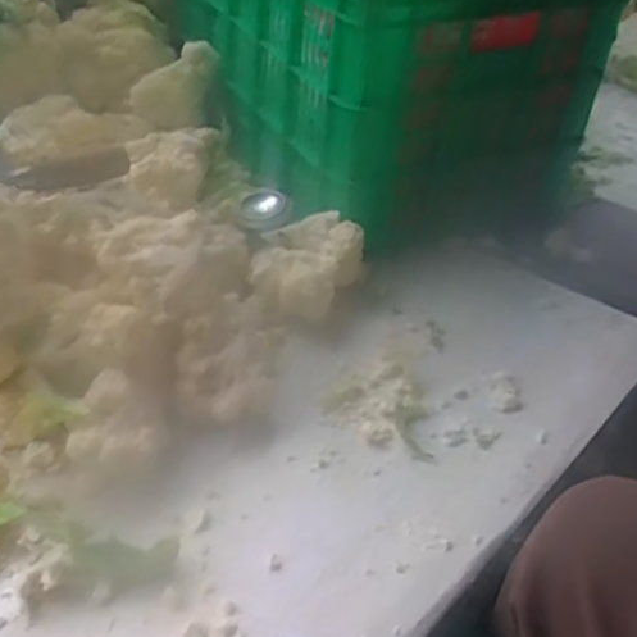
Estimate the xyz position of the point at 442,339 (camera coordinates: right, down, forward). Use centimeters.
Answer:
(12.0, 2.0, 79.7)

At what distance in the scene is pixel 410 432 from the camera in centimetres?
69.4

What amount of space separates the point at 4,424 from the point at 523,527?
0.416m

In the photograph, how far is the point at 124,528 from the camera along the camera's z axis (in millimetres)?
601

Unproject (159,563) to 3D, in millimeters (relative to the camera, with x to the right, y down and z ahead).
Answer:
(-115, 176, 587)

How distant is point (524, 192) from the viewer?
93.1 centimetres

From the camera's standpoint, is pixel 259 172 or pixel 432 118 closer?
pixel 432 118

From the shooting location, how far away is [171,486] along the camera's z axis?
63.3 centimetres

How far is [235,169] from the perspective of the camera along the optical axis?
1.016 m

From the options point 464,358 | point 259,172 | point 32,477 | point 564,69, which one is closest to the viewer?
point 32,477

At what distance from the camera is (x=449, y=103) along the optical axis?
82.6cm

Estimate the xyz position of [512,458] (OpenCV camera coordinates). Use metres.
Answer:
(0.160, 0.115, 0.686)

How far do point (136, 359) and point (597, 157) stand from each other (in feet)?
2.417

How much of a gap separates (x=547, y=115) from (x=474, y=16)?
193mm

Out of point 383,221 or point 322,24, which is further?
point 383,221

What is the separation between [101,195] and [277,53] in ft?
0.912

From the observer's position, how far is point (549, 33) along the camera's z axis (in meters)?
0.802

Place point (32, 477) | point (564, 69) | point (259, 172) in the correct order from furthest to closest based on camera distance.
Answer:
1. point (259, 172)
2. point (564, 69)
3. point (32, 477)

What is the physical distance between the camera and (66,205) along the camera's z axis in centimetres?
72.0

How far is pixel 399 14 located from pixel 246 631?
524mm

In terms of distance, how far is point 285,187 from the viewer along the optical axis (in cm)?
94.3

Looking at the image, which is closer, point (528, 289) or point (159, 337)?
point (159, 337)
